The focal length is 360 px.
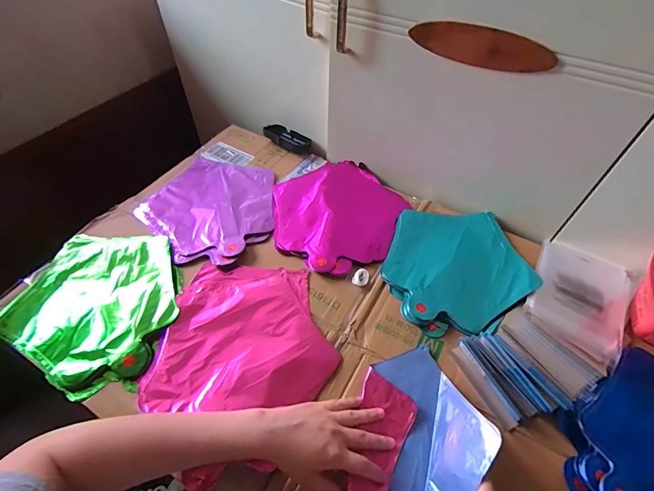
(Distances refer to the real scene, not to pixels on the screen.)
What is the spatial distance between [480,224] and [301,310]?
363mm

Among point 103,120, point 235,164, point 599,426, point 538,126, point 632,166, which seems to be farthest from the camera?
point 103,120

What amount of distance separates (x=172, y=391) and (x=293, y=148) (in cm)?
53.0

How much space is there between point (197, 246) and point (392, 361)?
0.358m

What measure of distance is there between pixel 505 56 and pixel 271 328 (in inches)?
19.34

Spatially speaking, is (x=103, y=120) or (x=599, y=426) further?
(x=103, y=120)

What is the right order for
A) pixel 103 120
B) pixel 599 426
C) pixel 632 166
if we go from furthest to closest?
pixel 103 120 → pixel 632 166 → pixel 599 426

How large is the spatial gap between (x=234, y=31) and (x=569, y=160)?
90.4 centimetres

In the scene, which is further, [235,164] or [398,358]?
[235,164]

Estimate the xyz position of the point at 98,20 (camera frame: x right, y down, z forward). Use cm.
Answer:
(-60.0, -59.1, 94.2)

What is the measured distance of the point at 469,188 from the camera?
67.7cm

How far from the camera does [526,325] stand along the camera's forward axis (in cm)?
51.3

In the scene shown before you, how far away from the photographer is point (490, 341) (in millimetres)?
491

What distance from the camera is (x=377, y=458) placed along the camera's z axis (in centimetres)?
42.6

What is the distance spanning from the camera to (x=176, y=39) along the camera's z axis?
3.079ft

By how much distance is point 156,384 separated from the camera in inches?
18.03

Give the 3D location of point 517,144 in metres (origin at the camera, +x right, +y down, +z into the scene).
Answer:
(0.333, -0.176, 0.628)

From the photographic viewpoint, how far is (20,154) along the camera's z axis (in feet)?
2.716

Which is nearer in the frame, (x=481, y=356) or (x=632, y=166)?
(x=481, y=356)

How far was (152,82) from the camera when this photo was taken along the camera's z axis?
3.273 feet

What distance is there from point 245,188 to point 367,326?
1.175 feet

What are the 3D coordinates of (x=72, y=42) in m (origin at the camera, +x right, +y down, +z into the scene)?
(-0.659, -0.524, 0.931)

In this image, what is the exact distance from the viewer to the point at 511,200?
0.662 metres
